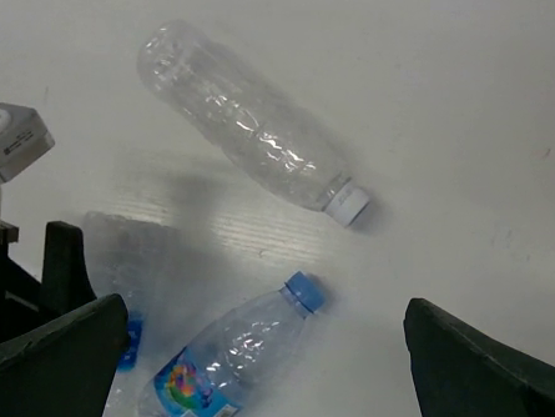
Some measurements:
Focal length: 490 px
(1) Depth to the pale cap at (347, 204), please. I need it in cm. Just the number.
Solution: 35.0
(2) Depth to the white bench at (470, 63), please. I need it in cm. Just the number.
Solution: 38.1
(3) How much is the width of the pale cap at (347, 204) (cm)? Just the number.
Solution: 2.9
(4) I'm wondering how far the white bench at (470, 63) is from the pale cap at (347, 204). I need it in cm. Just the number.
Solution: 15.6
